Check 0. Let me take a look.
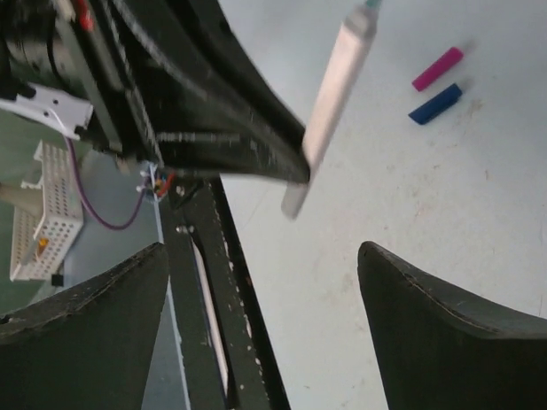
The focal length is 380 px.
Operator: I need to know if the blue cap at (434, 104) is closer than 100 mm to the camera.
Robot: No.
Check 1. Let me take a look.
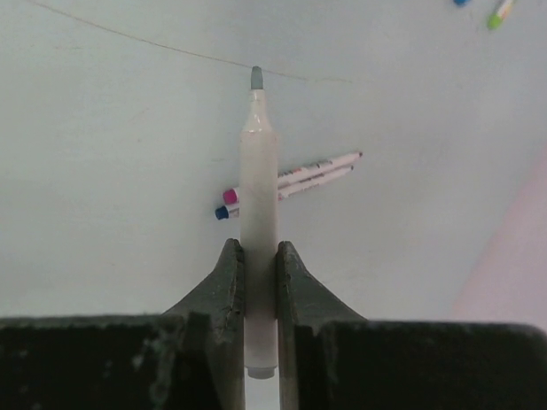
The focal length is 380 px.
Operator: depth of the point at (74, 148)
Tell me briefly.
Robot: Estimated at 221 mm.
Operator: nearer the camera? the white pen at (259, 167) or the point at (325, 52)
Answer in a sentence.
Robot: That's the white pen at (259, 167).
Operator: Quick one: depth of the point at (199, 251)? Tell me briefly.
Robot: 303 mm, roughly.
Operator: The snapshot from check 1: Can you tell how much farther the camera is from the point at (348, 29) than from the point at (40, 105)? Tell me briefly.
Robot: 77 mm behind.
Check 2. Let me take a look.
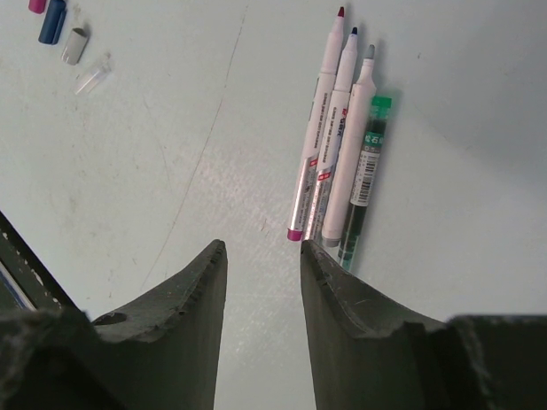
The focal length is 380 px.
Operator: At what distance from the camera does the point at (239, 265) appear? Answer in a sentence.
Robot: That's 275 mm.
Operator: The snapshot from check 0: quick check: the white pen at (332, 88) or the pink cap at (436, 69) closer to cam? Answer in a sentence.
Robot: The white pen is in front.
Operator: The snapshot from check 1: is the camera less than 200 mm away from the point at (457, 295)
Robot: No.
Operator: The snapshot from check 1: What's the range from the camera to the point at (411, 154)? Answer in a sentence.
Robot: I'd say 384 mm.
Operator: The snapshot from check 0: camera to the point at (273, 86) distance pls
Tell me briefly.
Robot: 470 mm.
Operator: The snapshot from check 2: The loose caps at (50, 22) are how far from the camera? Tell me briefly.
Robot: 316 mm, roughly.
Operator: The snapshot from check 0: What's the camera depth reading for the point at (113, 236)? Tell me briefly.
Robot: About 692 mm.
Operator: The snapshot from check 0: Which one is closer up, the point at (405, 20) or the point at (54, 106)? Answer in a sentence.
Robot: The nearer one is the point at (405, 20).
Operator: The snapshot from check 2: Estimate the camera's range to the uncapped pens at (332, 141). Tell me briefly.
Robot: Maybe 211 mm.
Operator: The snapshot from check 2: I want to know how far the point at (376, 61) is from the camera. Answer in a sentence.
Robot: The depth is 201 mm.
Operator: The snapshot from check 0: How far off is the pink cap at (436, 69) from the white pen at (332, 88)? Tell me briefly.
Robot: Best guess: 200 mm.
